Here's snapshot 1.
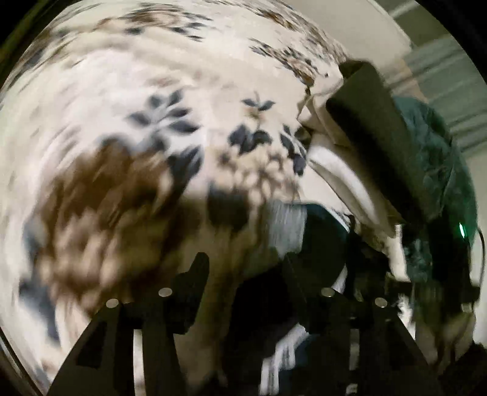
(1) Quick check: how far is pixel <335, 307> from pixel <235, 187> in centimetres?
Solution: About 13.6 centimetres
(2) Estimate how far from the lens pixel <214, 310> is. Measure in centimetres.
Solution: About 14.2 centimetres
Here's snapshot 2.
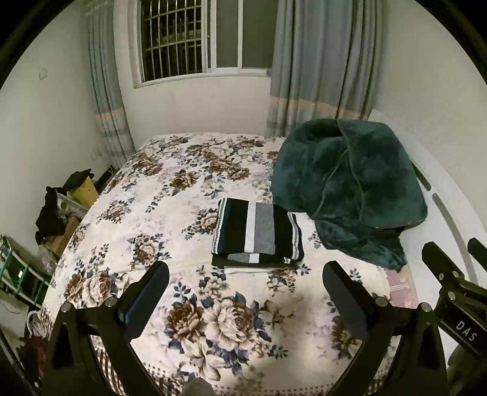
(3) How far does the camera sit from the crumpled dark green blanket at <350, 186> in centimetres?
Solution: About 84.4 centimetres
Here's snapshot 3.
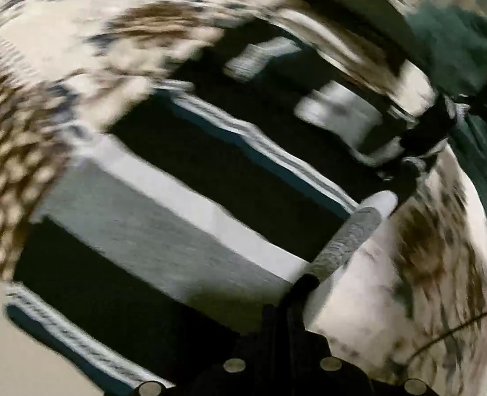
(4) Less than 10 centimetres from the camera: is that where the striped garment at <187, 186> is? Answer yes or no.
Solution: No
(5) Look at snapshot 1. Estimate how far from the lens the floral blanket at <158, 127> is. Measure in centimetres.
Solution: About 15.1 centimetres
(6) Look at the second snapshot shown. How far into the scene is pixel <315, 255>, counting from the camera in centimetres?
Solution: About 73.1 centimetres
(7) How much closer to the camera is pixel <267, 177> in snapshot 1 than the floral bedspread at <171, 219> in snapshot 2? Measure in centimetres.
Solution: 63.9 centimetres
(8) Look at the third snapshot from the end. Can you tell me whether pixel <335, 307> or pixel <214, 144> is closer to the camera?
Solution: Pixel <335, 307>
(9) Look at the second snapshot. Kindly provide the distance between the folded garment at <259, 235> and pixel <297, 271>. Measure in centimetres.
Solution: About 24.3 centimetres
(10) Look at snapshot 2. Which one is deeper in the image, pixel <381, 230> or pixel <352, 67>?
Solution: Pixel <352, 67>
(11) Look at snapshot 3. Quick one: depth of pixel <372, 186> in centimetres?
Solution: About 34.3 centimetres
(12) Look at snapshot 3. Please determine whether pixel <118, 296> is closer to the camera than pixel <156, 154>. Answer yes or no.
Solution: Yes
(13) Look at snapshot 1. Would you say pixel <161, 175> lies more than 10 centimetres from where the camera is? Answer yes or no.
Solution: Yes
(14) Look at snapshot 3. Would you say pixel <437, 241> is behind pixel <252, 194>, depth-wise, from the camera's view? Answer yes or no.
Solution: Yes
